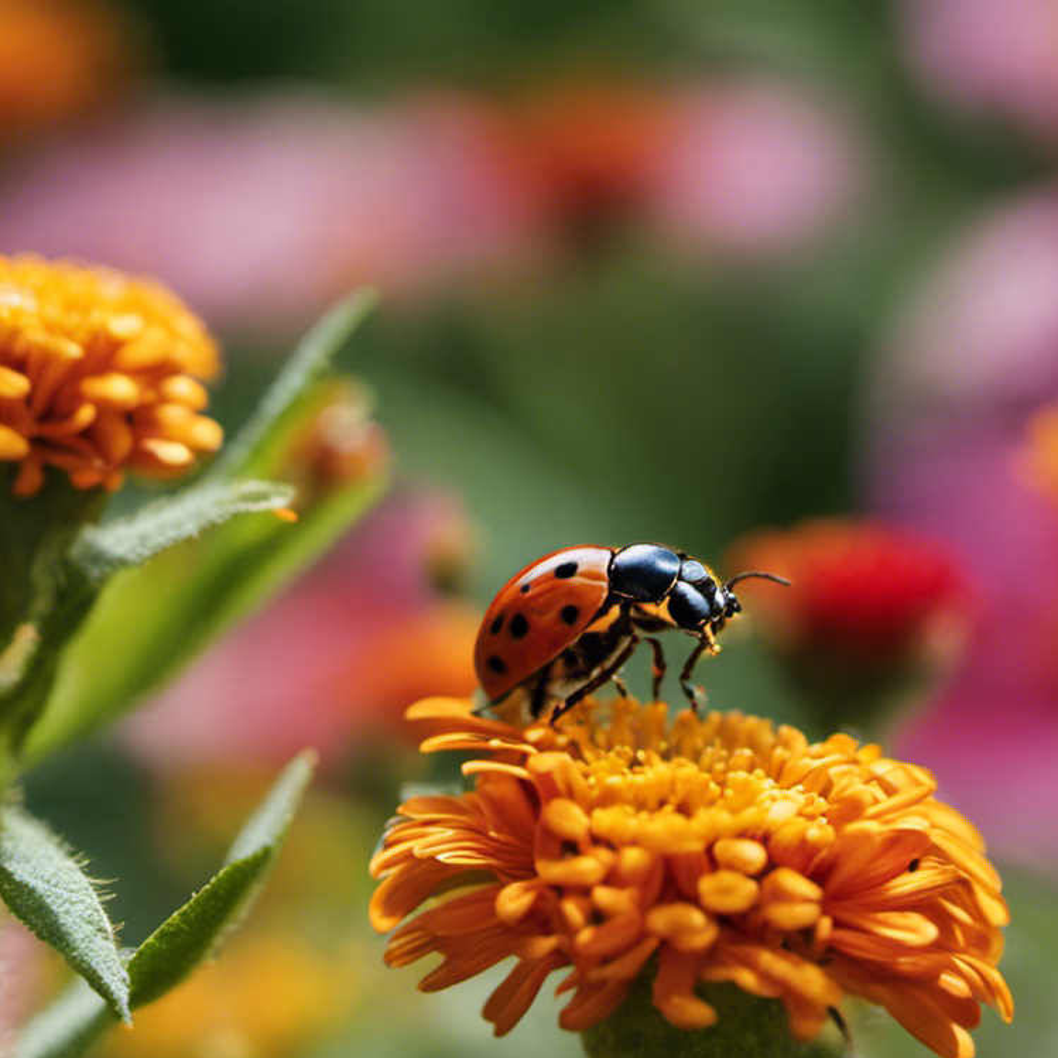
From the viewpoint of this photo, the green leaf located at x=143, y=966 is 6 centimetres away.
